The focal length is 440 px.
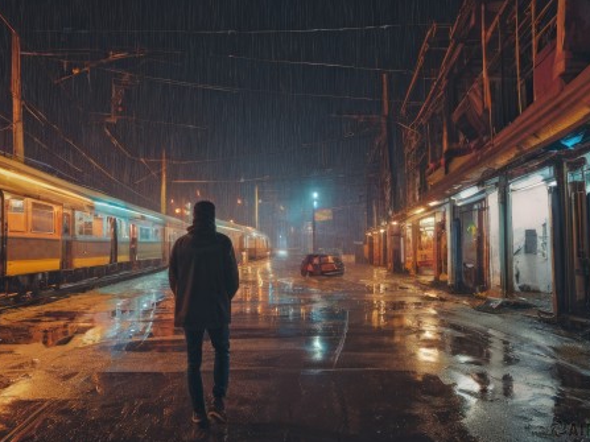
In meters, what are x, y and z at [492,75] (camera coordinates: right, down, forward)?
(6.21, -4.57, 14.08)

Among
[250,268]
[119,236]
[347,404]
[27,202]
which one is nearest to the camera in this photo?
[347,404]

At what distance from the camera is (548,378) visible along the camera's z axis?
5.22 m

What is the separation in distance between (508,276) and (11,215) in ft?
42.9

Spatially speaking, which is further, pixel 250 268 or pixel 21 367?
pixel 250 268

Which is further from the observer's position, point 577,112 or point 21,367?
point 577,112

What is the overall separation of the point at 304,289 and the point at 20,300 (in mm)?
9381

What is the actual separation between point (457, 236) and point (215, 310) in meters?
13.7

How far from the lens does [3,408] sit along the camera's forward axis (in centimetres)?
407

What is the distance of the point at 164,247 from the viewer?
2958cm

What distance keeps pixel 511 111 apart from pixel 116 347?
41.4 ft

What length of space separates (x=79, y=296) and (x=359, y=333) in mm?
9732

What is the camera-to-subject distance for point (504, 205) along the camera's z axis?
459 inches

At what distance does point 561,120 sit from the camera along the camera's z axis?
23.2 ft

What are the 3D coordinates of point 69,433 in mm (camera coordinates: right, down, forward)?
(-1868, 1758, 3534)

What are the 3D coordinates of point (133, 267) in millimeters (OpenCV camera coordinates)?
(-8784, 2518, 23453)

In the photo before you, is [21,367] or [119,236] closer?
[21,367]

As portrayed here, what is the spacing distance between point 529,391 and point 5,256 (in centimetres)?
1164

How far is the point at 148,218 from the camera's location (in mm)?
25661

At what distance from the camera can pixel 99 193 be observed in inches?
760

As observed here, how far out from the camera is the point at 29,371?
5.33 m

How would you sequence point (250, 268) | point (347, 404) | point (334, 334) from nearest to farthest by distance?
point (347, 404), point (334, 334), point (250, 268)

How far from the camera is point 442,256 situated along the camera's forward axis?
19.7 meters
